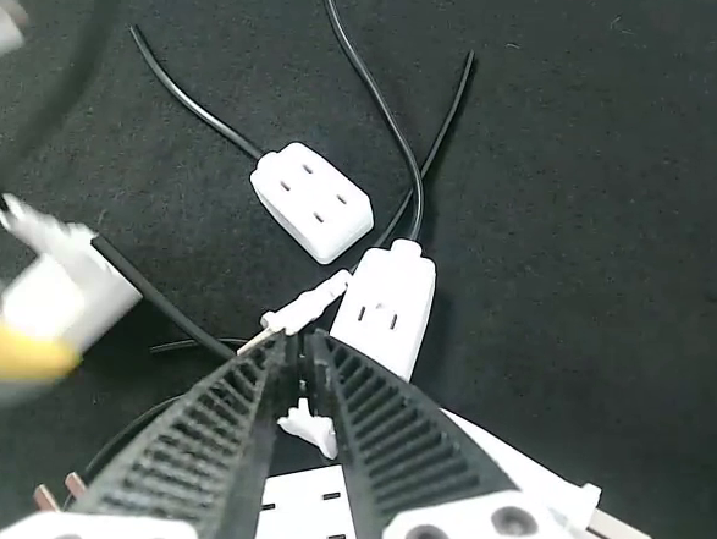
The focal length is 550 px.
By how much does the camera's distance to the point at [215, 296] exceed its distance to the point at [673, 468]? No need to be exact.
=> 43 millimeters
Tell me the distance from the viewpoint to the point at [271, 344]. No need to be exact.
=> 127 millimeters
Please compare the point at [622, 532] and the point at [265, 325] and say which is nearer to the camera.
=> the point at [622, 532]
